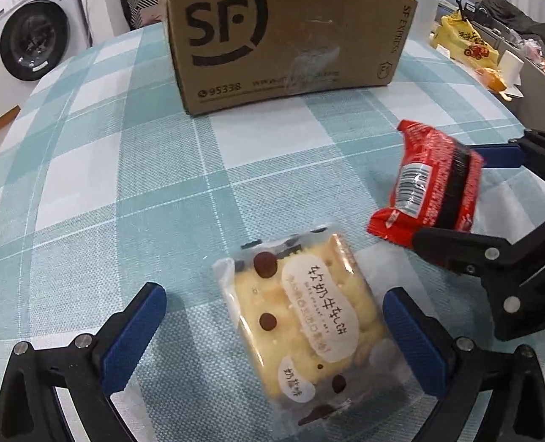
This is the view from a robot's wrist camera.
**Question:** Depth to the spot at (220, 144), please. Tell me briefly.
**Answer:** The distance from the camera to the spot at (220, 144) is 18.3 centimeters.

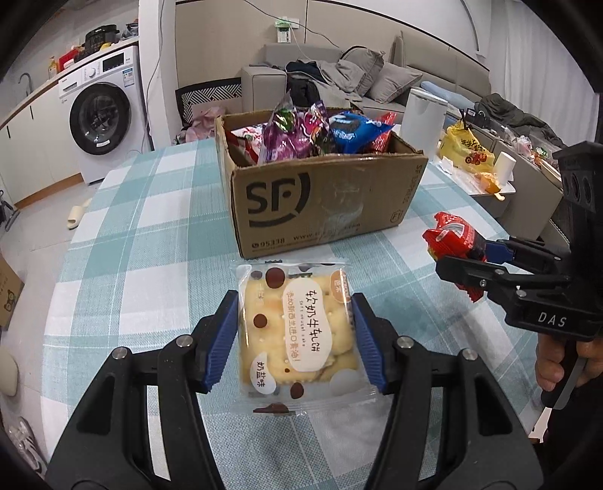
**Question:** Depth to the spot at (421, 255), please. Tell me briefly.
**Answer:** The distance from the camera to the spot at (421, 255) is 25.4 centimeters.

